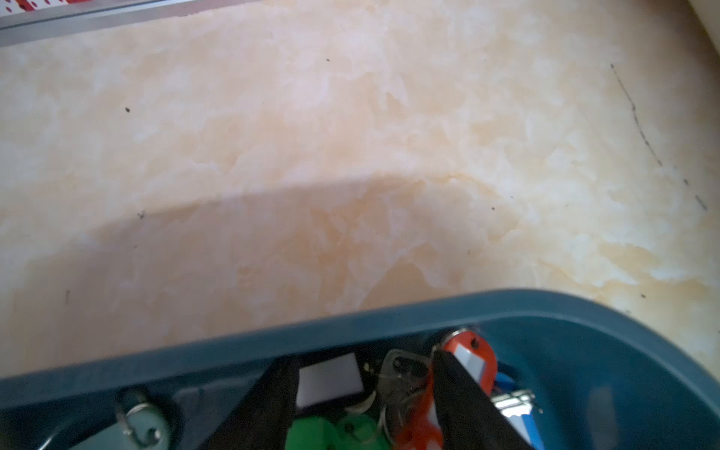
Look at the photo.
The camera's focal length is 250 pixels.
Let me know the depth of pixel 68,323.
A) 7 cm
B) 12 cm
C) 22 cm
B
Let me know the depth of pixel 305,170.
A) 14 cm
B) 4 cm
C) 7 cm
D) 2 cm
A
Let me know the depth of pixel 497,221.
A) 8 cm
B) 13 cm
B
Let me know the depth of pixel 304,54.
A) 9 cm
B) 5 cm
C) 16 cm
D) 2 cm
C
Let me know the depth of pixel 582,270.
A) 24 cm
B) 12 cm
B
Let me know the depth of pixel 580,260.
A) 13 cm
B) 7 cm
A
